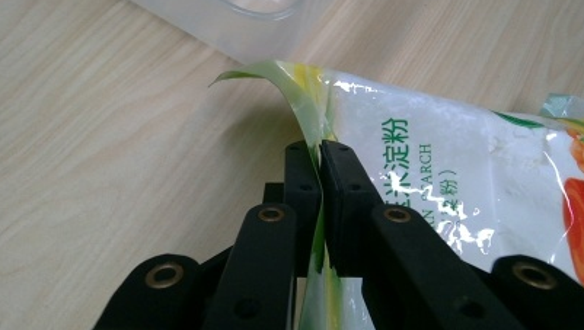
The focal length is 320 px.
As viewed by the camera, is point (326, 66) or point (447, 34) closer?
point (326, 66)

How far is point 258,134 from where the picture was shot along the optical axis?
0.174 metres

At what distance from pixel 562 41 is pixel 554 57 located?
0.063 feet

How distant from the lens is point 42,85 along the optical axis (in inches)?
6.75

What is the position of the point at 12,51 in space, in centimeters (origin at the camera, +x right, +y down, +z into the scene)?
(-15.6, -6.3, 17.7)

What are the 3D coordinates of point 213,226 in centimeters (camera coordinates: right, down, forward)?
(-3.9, 3.0, 15.5)

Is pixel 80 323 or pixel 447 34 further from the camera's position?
pixel 447 34

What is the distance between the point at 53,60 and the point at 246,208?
13.9 centimetres

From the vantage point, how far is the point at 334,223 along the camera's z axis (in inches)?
3.33

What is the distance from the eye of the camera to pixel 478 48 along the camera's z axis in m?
0.216

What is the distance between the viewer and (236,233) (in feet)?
0.508

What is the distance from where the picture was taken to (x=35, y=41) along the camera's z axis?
0.180 meters

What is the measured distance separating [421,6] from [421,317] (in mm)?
232

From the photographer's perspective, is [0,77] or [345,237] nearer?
[345,237]

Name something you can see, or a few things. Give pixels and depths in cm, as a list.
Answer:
- container (235, 15): 14.0 cm

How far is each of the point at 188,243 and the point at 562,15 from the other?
1.013 feet

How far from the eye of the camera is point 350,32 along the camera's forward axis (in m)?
0.207

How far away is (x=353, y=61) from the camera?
0.199m
